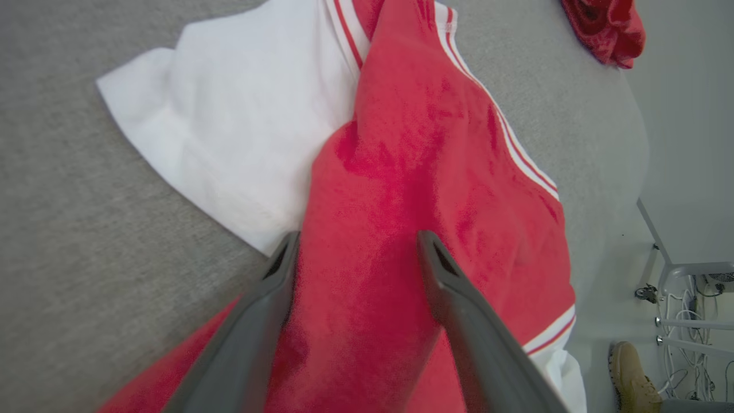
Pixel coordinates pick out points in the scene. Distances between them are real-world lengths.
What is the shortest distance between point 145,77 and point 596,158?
1.131 feet

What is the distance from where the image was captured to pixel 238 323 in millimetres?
67

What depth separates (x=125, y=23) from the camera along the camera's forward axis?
104 mm

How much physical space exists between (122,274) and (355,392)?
0.085 meters

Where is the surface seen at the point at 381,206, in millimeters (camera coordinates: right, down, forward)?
(6, 2, 116)

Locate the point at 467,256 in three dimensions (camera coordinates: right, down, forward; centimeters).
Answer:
(4.6, 2.5, 12.8)

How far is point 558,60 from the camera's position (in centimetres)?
27.5

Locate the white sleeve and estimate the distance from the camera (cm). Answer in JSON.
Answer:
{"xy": [229, 132], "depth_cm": 11.1}

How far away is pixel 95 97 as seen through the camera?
9.4 cm

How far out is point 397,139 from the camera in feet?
0.404

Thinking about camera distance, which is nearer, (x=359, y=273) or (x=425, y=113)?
(x=359, y=273)

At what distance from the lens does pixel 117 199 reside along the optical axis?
9.0 cm

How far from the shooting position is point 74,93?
0.091 metres

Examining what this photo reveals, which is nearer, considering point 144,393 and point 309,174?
point 144,393

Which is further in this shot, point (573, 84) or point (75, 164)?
point (573, 84)

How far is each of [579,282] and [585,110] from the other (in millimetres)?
171

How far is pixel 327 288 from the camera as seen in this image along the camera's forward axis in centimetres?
10.0

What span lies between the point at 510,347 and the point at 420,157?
84mm
